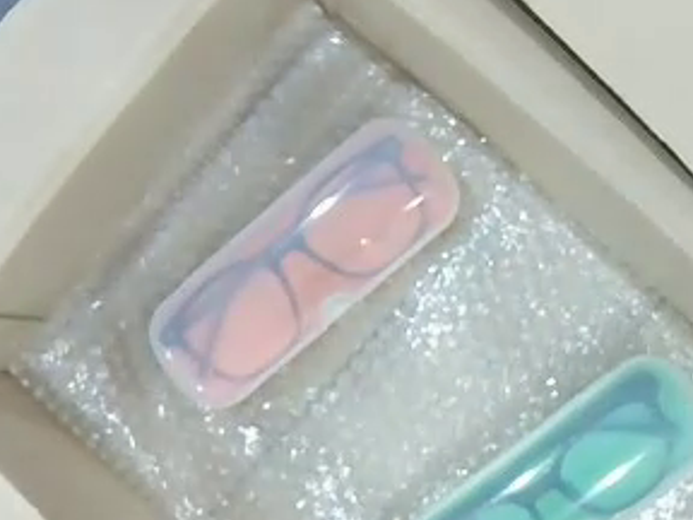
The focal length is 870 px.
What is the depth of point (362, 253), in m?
0.422
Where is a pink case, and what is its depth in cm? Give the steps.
Pixel: (309, 258)
Edge pixels: (171, 376), (434, 150)
Span in the image = √((434 - 171)² + (376 - 150)²) = 347 px
Actual span ≈ 17.4 cm
Depth = focal length · actual span / span in the image = 870 · 17.4 / 347 = 43.6 cm
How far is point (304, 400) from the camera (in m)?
0.426
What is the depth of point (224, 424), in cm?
42.8
